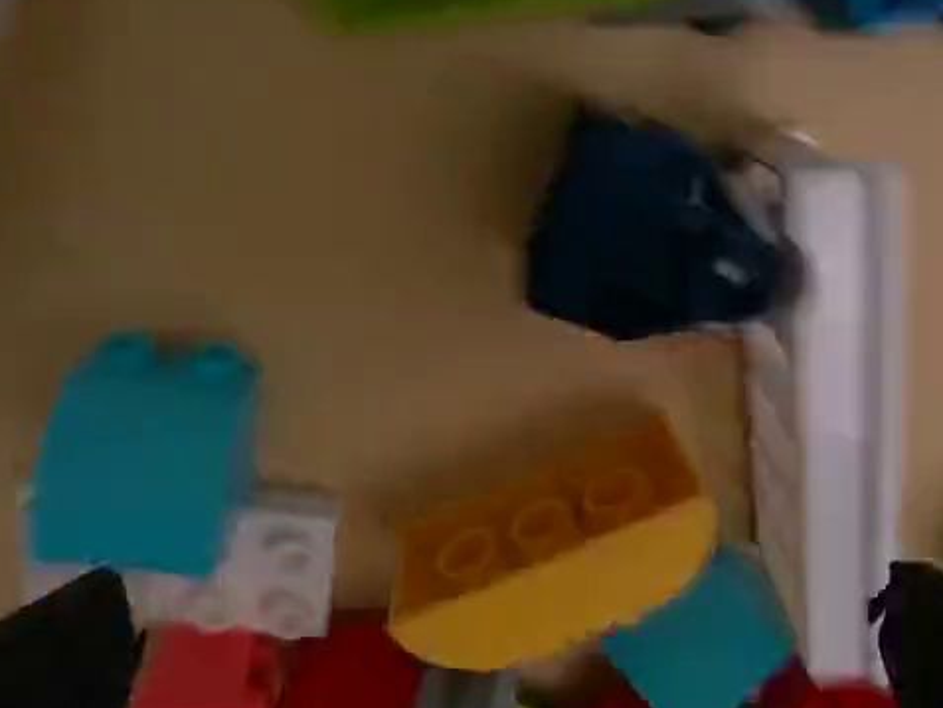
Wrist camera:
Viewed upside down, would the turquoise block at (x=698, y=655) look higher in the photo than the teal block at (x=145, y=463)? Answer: Yes
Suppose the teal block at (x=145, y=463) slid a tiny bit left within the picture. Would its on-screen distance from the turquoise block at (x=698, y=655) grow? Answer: Yes
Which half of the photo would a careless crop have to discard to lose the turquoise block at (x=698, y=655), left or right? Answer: Right
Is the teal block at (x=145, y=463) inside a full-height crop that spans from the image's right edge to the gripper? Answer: No
